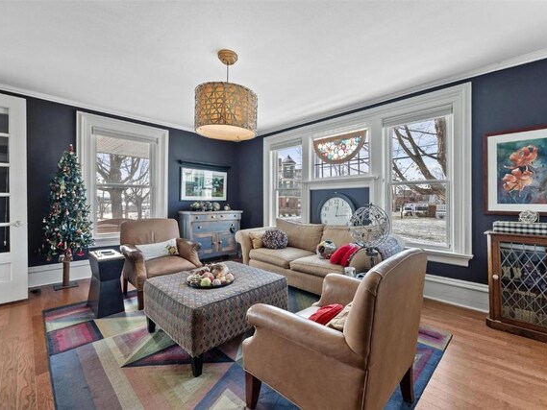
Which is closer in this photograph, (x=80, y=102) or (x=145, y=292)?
(x=145, y=292)

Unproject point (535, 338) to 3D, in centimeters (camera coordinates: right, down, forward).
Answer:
(223, 113, 211)

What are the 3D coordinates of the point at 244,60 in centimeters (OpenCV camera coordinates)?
(-28, -142, 259)

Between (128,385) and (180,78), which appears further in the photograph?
(180,78)

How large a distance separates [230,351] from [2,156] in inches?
135

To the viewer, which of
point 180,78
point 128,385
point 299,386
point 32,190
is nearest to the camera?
point 299,386

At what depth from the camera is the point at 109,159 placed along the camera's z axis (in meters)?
4.29

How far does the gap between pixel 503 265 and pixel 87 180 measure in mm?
5226

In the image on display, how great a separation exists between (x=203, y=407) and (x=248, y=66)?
284cm

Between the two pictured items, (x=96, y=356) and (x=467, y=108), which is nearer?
(x=96, y=356)

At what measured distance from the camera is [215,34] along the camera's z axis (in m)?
2.19

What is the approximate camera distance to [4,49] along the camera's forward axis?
255 cm

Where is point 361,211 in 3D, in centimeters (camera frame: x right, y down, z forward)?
(74, 6, 215)

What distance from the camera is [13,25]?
2.19 m

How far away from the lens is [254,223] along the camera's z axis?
213 inches

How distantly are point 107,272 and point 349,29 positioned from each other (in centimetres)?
319

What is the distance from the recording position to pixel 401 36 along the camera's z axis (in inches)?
84.8

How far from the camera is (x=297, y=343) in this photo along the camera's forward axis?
3.96ft

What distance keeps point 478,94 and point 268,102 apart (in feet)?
8.15

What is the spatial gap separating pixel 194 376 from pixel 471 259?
2.92 meters

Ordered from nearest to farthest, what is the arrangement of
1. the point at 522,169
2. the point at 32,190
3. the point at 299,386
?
the point at 299,386 → the point at 522,169 → the point at 32,190

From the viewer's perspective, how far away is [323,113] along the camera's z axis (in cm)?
412

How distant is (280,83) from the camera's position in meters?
3.09
